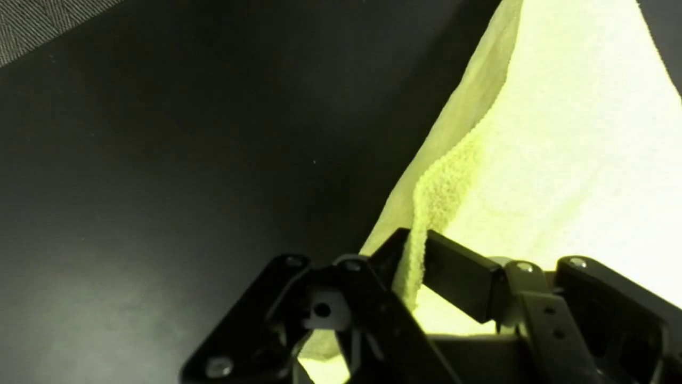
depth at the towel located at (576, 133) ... 24.7 centimeters
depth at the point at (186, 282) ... 24.9 centimeters
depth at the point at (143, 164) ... 24.1 centimeters
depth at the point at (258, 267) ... 25.3 centimeters
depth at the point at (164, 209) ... 24.4 centimeters
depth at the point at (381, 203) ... 25.9 centimeters
